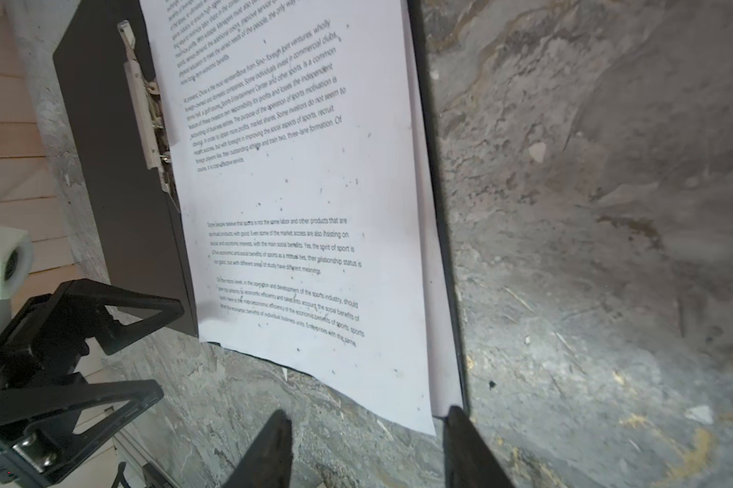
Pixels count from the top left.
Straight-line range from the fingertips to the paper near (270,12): 18 cm.
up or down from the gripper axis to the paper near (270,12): Up.
